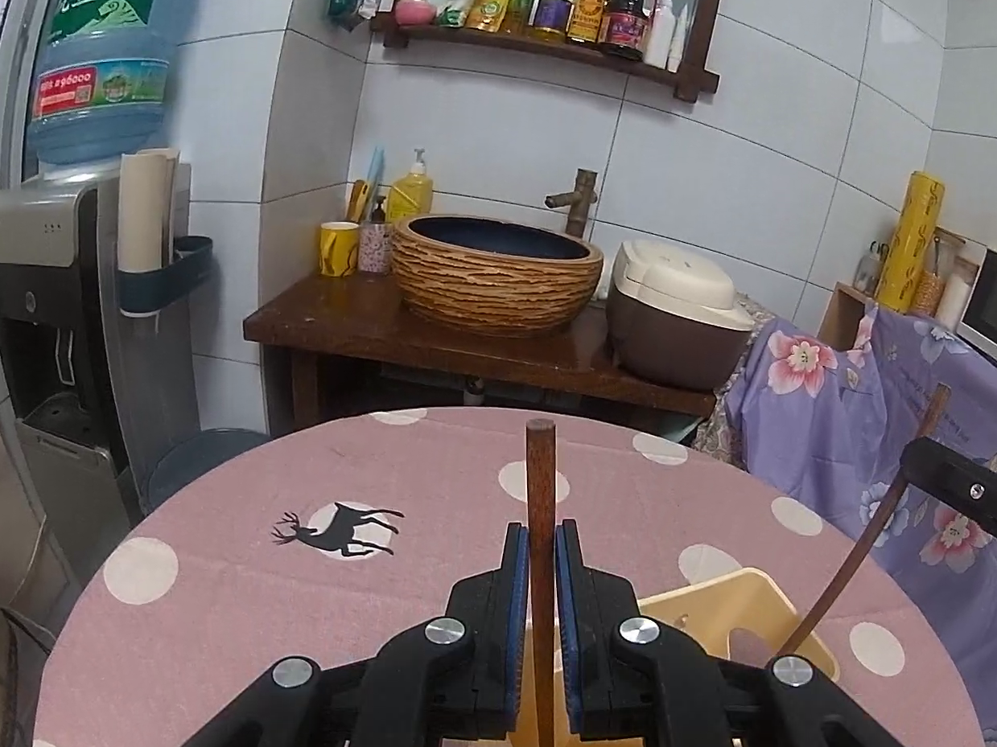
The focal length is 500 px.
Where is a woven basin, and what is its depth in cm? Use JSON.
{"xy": [496, 272], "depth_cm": 71.0}
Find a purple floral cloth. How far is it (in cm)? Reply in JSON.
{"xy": [903, 417], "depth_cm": 84.7}
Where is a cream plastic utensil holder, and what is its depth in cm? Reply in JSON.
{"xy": [734, 610], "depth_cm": 21.1}
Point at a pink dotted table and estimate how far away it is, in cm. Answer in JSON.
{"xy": [219, 593], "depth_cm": 28.9}
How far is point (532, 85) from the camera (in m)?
0.927
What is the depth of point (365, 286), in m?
0.909
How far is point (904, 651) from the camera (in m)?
0.347
